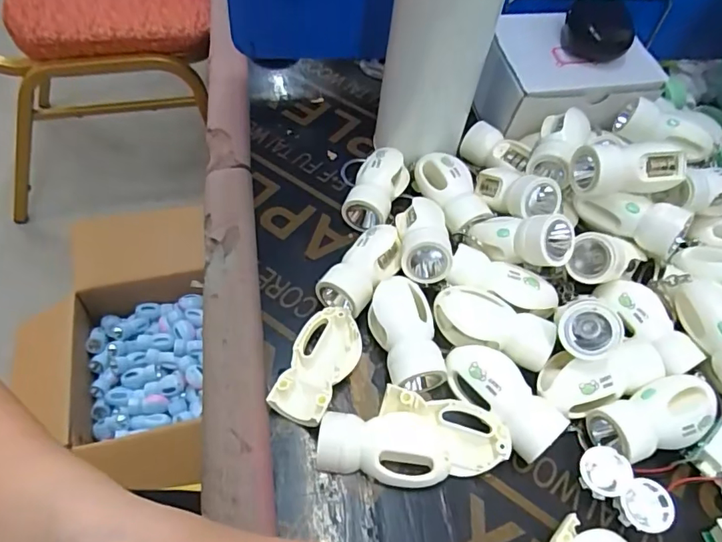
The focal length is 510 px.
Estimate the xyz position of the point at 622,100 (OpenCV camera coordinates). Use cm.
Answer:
(19.1, -12.5, 37.2)

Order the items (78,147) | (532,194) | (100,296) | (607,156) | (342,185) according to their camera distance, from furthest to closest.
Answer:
(78,147) > (100,296) > (342,185) > (532,194) > (607,156)

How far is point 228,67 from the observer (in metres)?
0.417

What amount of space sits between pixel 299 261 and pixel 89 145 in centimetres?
132.6

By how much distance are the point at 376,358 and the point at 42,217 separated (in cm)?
122.9

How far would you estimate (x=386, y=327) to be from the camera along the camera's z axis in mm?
279

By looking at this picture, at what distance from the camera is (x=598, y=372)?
26.5 cm

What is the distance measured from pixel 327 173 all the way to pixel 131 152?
121.3 cm

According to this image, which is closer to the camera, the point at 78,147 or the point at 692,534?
the point at 692,534

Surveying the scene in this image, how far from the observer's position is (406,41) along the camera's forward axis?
13.28 inches

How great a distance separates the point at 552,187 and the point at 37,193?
4.323 feet

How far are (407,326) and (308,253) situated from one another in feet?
0.291

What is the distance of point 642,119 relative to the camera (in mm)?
358

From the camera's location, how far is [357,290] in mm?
292

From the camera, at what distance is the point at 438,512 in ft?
0.811

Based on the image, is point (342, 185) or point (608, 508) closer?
point (608, 508)

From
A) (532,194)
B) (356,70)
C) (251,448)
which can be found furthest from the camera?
(356,70)

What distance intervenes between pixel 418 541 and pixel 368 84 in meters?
0.358

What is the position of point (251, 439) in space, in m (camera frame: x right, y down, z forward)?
(-0.054, 0.083, 0.250)

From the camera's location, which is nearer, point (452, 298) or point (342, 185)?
point (452, 298)

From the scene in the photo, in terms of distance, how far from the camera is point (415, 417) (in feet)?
0.860

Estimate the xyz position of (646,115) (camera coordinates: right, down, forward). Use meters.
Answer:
(0.200, -0.109, 0.357)

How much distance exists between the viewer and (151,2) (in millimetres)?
1012
